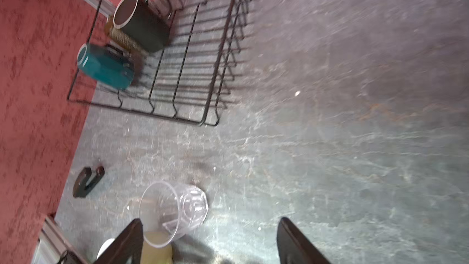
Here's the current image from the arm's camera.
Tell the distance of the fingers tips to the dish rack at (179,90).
36.6 centimetres.
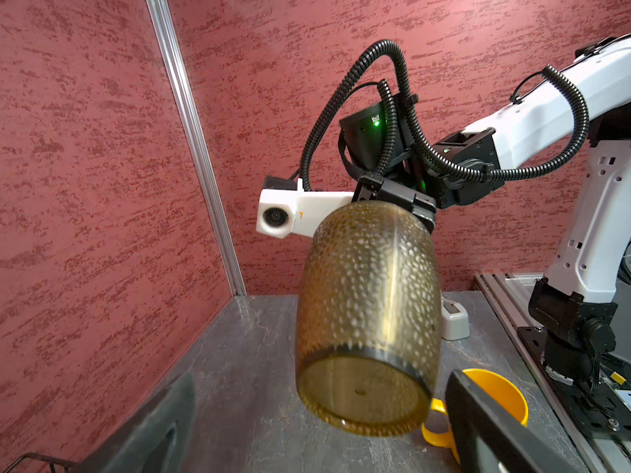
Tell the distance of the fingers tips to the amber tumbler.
3.0 centimetres.
